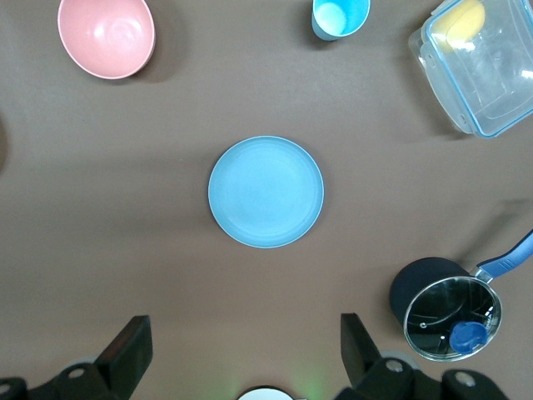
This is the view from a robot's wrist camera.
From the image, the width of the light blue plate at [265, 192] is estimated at 8.1 inches.
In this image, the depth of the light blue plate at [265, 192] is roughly 22.9 inches.
